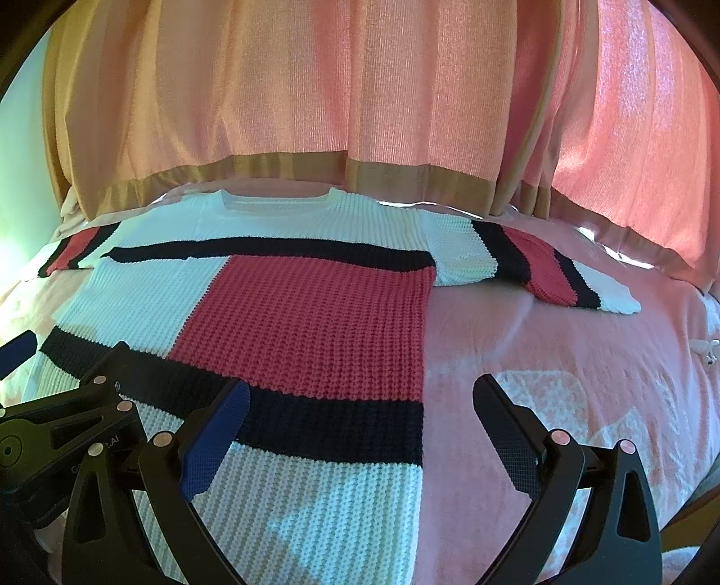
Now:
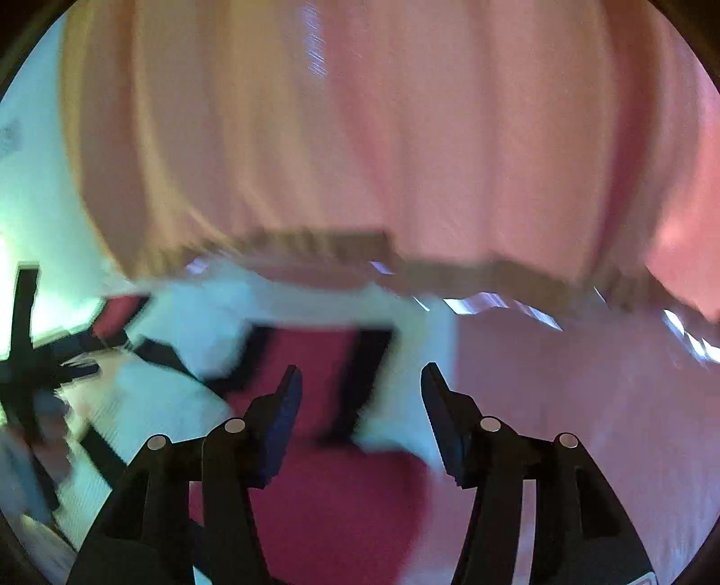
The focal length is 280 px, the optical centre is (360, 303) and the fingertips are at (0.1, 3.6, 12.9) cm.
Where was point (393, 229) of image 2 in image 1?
[347, 146]
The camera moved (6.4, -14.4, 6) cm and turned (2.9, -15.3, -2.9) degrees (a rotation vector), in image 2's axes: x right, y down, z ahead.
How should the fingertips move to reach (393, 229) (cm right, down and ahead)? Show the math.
Match in image 1: (347, 146)
Lens distortion: too large to triangulate
Depth by eye ≈ 33.9 cm
Right of the camera ≈ 4.1 cm
Down from the camera ≈ -9.3 cm
From the fingertips = (right, down, depth) - fingertips = (4.1, -9.3, 33.9) - (0.1, 3.6, 12.9) = (4.0, -12.9, 21.0) cm
Between the fingers? no
